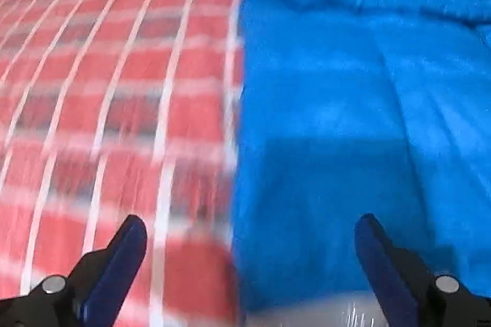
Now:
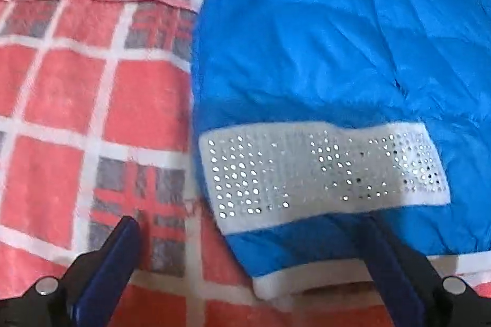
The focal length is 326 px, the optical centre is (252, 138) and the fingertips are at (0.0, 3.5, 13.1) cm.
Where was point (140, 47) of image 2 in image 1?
[184, 216]
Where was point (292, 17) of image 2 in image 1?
[326, 170]
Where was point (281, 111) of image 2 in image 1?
[318, 289]
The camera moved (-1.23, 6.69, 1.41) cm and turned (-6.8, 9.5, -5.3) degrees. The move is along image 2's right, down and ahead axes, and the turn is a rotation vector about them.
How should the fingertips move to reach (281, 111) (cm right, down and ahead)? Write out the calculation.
Match in image 1: (318, 289)
Lens distortion: too large to triangulate
Depth by eye ≈ 13.6 cm
Right of the camera = (x - centre x) × depth / focal length = (281 - 252) × 13.6 / 326 = 1.2 cm
Down from the camera = (y - centre y) × depth / focal length = (111 - 138) × 13.6 / 326 = -1.1 cm
Offset = (right, down, depth) - fingertips = (1.2, -1.1, 13.6) - (0.0, 3.5, 13.1) = (1.2, -4.6, 0.5) cm
Is that point where the fingertips would close? no
